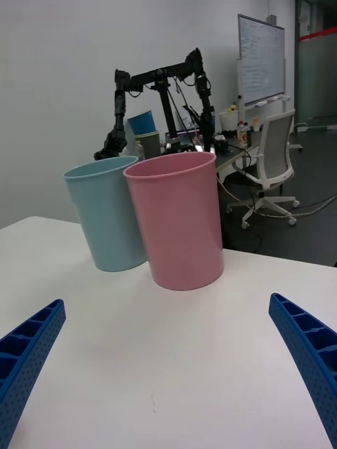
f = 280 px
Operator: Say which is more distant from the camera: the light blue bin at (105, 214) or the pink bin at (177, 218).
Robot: the light blue bin
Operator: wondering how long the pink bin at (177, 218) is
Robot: 270mm
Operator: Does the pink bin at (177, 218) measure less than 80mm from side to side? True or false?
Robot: false
